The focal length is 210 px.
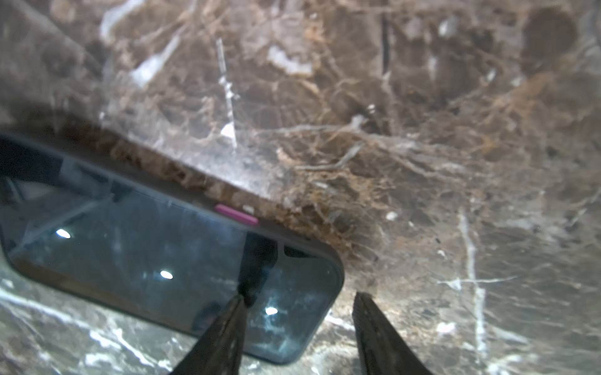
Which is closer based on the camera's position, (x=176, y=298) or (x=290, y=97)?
(x=290, y=97)

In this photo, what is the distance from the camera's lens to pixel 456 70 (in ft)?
0.227

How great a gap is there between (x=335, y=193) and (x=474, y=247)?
0.064m

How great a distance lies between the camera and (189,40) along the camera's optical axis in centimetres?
7.2

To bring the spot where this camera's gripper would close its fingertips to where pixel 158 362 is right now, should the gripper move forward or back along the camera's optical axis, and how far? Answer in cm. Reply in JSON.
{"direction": "forward", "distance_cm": 4.0}

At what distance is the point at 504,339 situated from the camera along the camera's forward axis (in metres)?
0.106

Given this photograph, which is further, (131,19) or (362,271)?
(362,271)

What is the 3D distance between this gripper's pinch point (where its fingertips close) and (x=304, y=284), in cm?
1.0

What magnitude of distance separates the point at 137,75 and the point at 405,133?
100 mm

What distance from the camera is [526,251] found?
0.089m

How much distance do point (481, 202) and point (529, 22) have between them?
2.21 inches

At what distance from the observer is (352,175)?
3.29 inches

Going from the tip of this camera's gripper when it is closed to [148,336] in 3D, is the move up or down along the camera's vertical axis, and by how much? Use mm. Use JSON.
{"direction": "down", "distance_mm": 35}

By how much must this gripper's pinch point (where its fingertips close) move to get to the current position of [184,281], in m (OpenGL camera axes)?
(-0.052, 0.009, -0.001)

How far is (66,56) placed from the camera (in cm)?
7.7

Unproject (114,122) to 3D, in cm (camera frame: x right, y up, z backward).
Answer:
(-7.5, 2.4, -8.4)

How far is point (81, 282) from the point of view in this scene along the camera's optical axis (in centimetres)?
10.1

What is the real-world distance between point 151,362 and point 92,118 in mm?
142

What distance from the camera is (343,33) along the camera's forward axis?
68 millimetres

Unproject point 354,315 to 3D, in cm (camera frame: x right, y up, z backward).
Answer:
(2.4, -5.6, -9.6)

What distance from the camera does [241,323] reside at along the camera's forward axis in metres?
0.089

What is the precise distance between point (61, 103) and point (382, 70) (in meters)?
0.123

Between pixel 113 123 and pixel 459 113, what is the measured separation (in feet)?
0.430

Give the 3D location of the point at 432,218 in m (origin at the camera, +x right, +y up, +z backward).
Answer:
(0.055, -0.013, -0.087)
